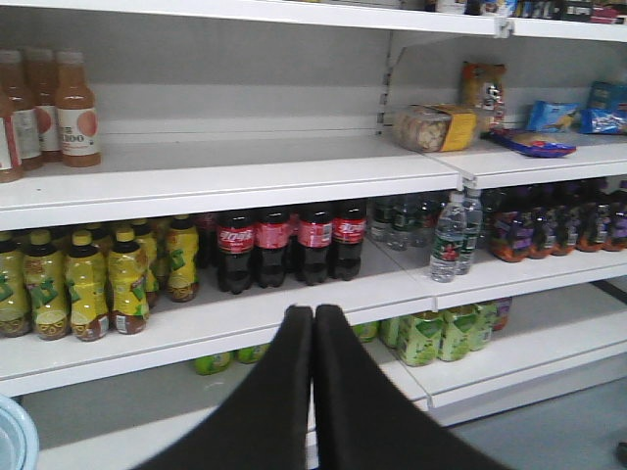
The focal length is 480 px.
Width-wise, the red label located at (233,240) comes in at 2.9 inches.
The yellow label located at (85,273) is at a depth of 32.8 inches.
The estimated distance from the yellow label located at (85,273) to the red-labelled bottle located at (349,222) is 20.9 inches.
